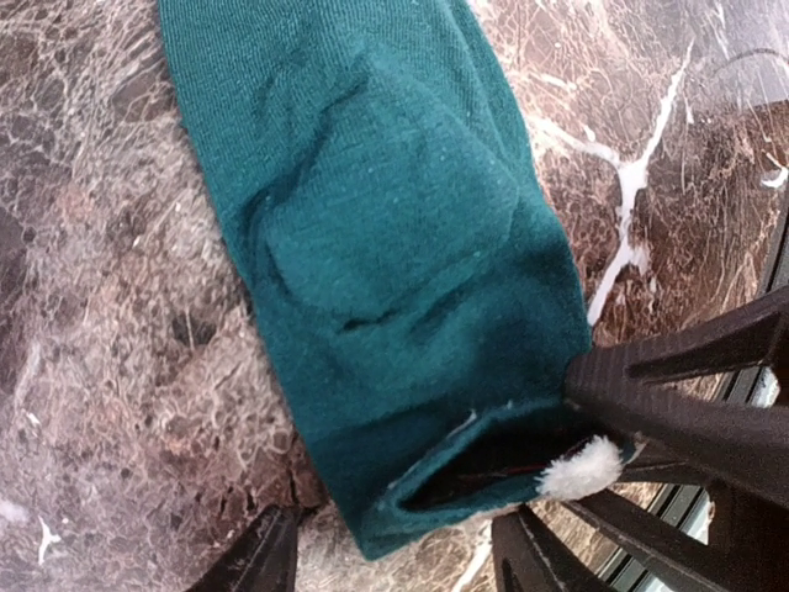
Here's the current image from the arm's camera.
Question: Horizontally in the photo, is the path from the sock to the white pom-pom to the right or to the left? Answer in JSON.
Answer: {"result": "right"}

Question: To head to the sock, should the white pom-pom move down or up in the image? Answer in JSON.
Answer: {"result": "up"}

